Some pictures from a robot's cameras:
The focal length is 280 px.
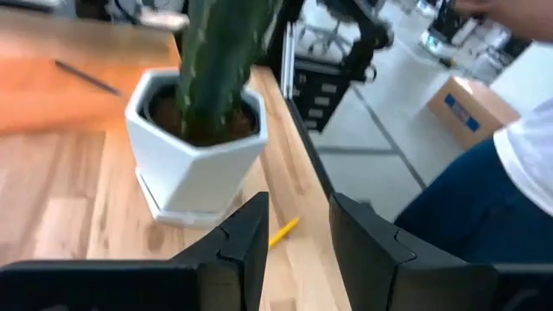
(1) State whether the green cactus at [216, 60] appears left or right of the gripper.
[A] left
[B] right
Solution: [A] left
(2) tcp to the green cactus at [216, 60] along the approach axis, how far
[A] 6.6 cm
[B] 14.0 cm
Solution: [B] 14.0 cm
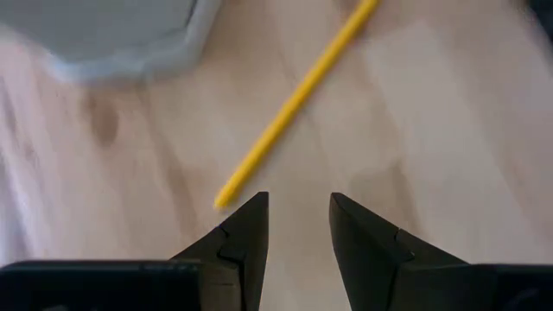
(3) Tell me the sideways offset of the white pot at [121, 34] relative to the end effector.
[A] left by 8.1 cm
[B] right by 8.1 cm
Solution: [A] left by 8.1 cm
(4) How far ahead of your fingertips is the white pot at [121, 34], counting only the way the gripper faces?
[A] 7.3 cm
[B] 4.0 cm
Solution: [B] 4.0 cm
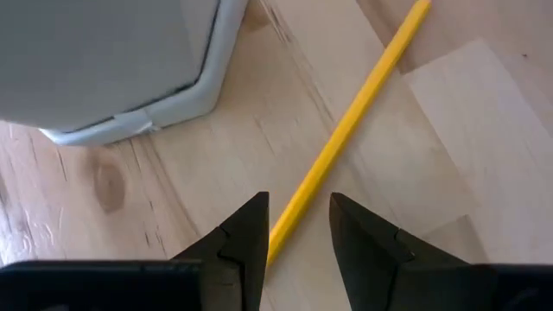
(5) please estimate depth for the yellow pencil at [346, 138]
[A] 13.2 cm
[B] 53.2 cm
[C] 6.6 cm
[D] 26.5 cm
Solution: [A] 13.2 cm
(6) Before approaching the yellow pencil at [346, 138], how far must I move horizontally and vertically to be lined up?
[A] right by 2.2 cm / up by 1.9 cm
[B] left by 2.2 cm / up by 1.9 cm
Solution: [A] right by 2.2 cm / up by 1.9 cm
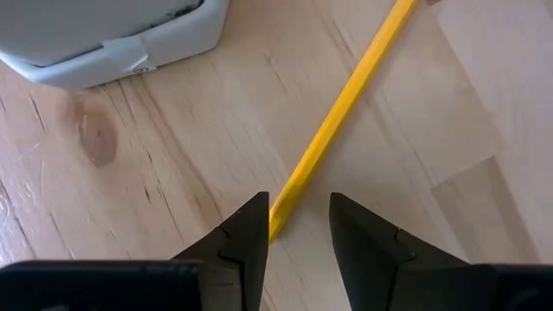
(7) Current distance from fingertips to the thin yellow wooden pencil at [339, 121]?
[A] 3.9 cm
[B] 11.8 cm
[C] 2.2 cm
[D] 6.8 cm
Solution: [A] 3.9 cm
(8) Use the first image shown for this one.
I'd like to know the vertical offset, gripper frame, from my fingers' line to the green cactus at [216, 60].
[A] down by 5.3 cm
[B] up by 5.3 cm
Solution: [B] up by 5.3 cm
